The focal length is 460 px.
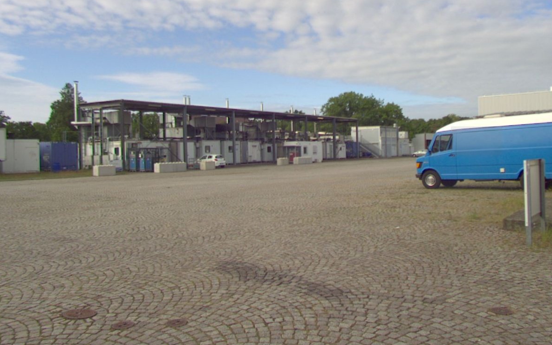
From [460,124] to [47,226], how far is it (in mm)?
13426

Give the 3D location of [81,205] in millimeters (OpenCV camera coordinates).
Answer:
(-7034, 1165, 16921)

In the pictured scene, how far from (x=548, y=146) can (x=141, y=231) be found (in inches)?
482

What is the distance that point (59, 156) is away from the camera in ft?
140

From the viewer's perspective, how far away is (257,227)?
10.0 metres

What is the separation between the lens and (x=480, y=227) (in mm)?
8873

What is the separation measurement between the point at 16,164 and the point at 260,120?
3995cm

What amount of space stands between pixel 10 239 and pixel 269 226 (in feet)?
18.0

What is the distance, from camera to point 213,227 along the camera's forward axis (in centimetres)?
1033

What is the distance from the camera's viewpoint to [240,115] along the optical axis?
63.9 metres

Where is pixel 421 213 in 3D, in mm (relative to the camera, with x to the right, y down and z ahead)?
(3453, 932, 11094)

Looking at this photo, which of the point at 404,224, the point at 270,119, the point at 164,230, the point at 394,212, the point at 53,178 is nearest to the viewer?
the point at 404,224

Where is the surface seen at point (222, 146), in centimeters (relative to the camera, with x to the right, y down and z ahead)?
(-677, -333, 5928)

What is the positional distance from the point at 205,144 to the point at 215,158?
685 centimetres

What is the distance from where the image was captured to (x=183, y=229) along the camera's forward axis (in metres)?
10.4

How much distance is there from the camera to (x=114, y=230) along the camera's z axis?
1081cm

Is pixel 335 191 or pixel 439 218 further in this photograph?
pixel 335 191

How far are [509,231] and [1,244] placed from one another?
9.59 m

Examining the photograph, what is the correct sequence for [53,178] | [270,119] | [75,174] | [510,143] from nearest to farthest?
[510,143], [53,178], [75,174], [270,119]

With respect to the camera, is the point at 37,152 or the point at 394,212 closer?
the point at 394,212

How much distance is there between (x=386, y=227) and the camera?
9.28 meters

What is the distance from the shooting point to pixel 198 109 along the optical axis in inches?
2070

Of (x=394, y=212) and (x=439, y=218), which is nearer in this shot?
(x=439, y=218)
